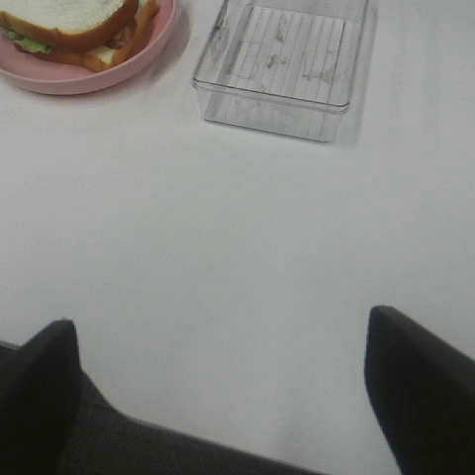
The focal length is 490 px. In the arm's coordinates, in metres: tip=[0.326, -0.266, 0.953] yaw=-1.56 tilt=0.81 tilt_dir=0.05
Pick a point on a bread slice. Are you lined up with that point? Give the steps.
Bread slice: pixel (69, 25)
Going straight down, the gripper lands at: (219, 414)
Error right in the picture: about -0.129 m
Error up in the picture: about 0.325 m
Picture right, in the arm's axes = (cos(yaw), sin(yaw)) = (cos(-1.56), sin(-1.56)) = (0.011, -1.000)
Picture up, in the arm's axes = (-sin(yaw), cos(yaw)) = (1.000, 0.011)
Move = error right * picture right + error up * picture up = -0.129 * (0.011, -1.000) + 0.325 * (1.000, 0.011) = (0.324, 0.133) m
Target = tip + move = (0.326, -0.266) + (0.324, 0.133) = (0.650, -0.133) m
Length of the move = sqrt(0.324^2 + 0.133^2) = 0.350 m
Lined up (within 0.02 m)? 0.350 >= 0.02, so no
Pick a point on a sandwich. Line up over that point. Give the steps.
Sandwich: pixel (93, 35)
Going straight down, the gripper lands at: (219, 414)
Error right in the picture: about -0.110 m
Error up in the picture: about 0.319 m
Picture right, in the arm's axes = (cos(yaw), sin(yaw)) = (cos(-1.56), sin(-1.56)) = (0.011, -1.000)
Picture up, in the arm's axes = (-sin(yaw), cos(yaw)) = (1.000, 0.011)
Move = error right * picture right + error up * picture up = -0.110 * (0.011, -1.000) + 0.319 * (1.000, 0.011) = (0.318, 0.114) m
Target = tip + move = (0.326, -0.266) + (0.318, 0.114) = (0.644, -0.152) m
Length of the move = sqrt(0.318^2 + 0.114^2) = 0.338 m
Already lined up (within 0.02 m)? 0.338 >= 0.02, so no
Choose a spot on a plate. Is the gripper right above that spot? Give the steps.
Plate: pixel (30, 73)
Going straight down, the gripper lands at: (219, 414)
Error right in the picture: about -0.179 m
Error up in the picture: about 0.309 m
Picture right, in the arm's axes = (cos(yaw), sin(yaw)) = (cos(-1.56), sin(-1.56)) = (0.011, -1.000)
Picture up, in the arm's axes = (-sin(yaw), cos(yaw)) = (1.000, 0.011)
Move = error right * picture right + error up * picture up = -0.179 * (0.011, -1.000) + 0.309 * (1.000, 0.011) = (0.307, 0.182) m
Target = tip + move = (0.326, -0.266) + (0.307, 0.182) = (0.633, -0.084) m
Length of the move = sqrt(0.307^2 + 0.182^2) = 0.357 m
Lined up (within 0.02 m)? 0.357 >= 0.02, so no
